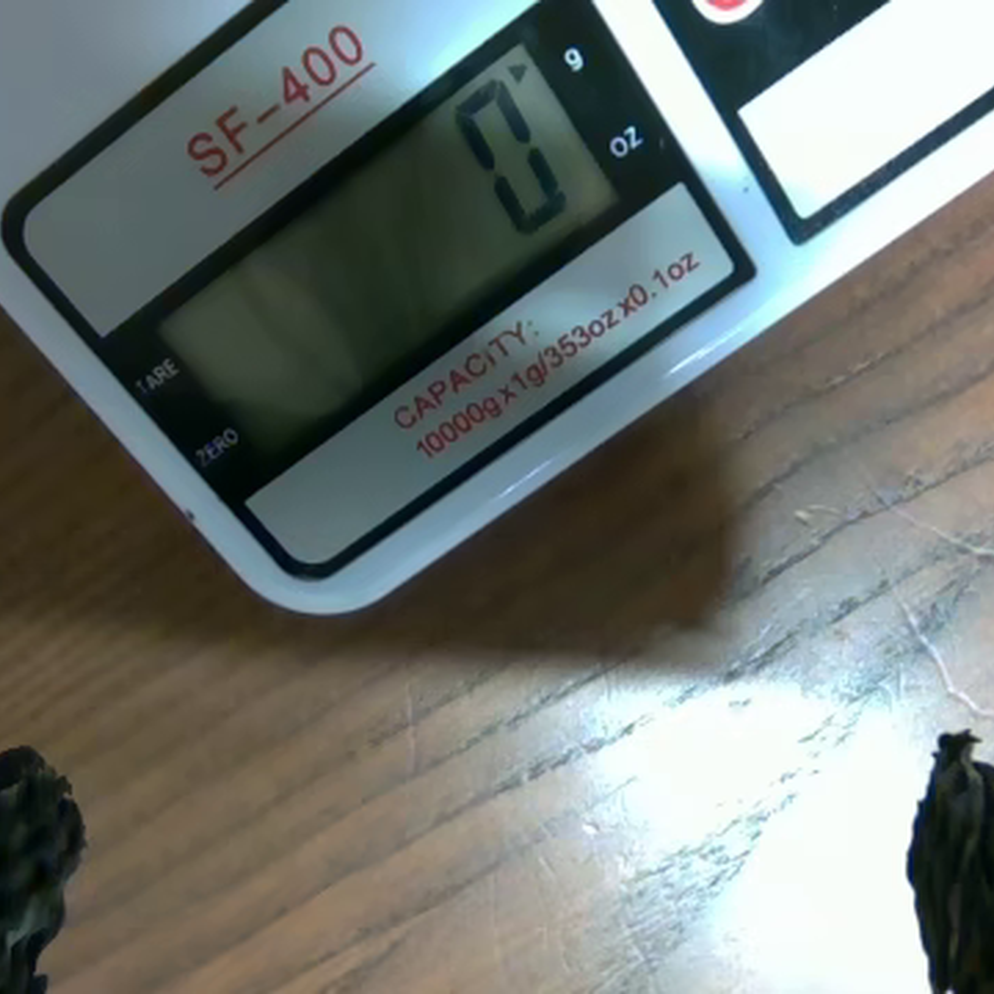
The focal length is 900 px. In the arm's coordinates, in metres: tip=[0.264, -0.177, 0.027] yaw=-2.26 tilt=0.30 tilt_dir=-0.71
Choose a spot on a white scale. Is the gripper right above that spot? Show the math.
White scale: pixel (374, 233)
Going straight down, the gripper lands at: (491, 686)
Gap right in the image ≈ -0.013 m
Gap up in the image ≈ 0.062 m
Image right, in the arm's axes = (cos(yaw), sin(yaw)) = (cos(-2.26), sin(-2.26)) = (-0.636, -0.772)
Image up, in the arm's axes = (-sin(yaw), cos(yaw)) = (0.772, -0.636)
Move = gap right × image right + gap up × image up = -0.013 × (-0.636, -0.772) + 0.062 × (0.772, -0.636) = (0.056, -0.029) m
New position = tip + move = (0.264, -0.177) + (0.056, -0.029) = (0.320, -0.206) m
Distance to move = √(0.056² + (-0.029)²) = 0.063 m
Lined up (within 0.02 m)? 0.063 ≥ 0.02, so no
